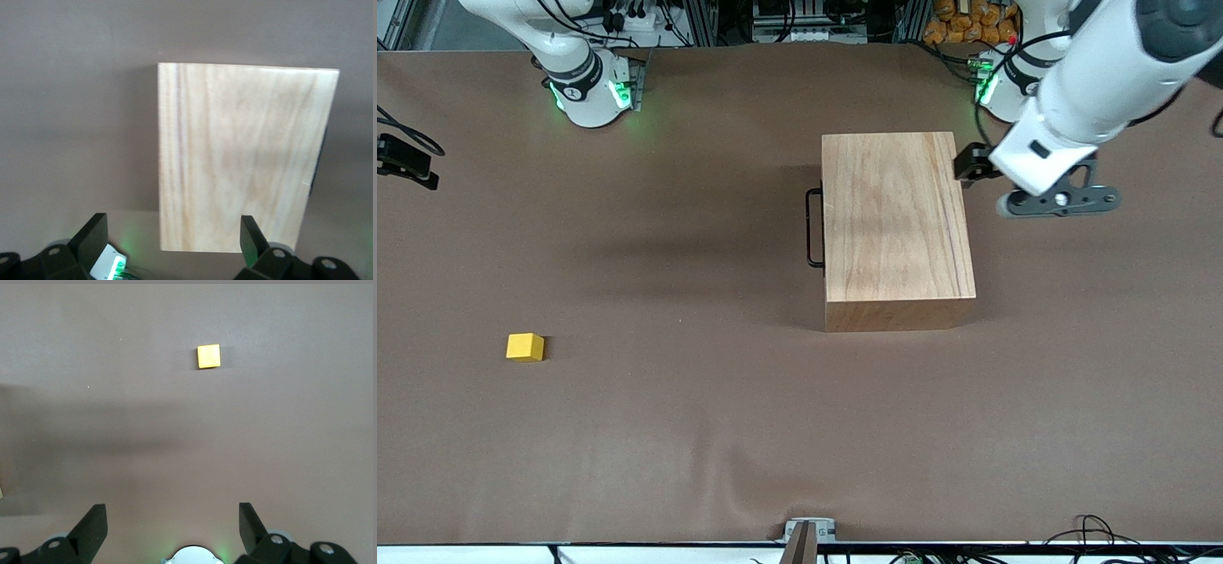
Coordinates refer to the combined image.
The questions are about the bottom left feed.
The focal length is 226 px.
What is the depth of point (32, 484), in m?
0.671
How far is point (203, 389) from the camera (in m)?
0.589
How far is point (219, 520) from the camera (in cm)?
68.5
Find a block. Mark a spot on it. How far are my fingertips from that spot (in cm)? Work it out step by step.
Where the fingertips would meet: at (173, 507), depth ≈ 16.4 cm
Block: at (208, 356), depth ≈ 53.4 cm
Ahead = object depth - fingertip depth = 53.4 - 16.4 = 37.0 cm
Right of the fingertips ≈ 6.0 cm
Down from the fingertips ≈ -22.1 cm
Straight-line distance = √(ahead² + right² + down²) = √(37.0² + 6.0² + (-22.1)²) = 43.5 cm
